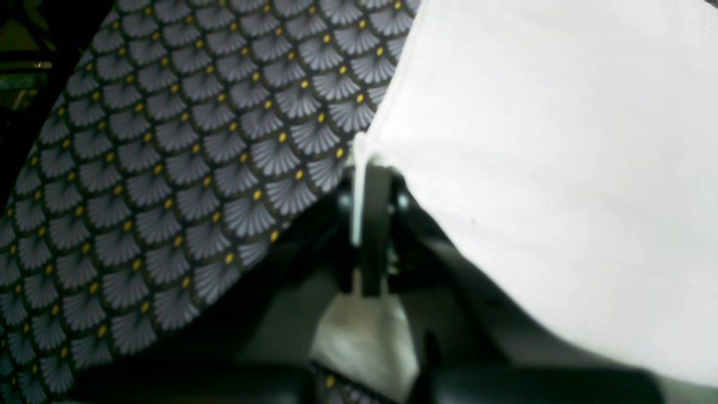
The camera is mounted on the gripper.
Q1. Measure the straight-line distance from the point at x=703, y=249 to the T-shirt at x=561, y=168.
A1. about 3.0 in

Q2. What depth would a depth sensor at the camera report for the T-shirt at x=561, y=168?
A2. about 6.8 in

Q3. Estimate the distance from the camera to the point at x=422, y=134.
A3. about 7.4 in

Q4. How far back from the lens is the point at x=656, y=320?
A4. about 5.7 in

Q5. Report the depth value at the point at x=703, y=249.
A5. about 6.0 in

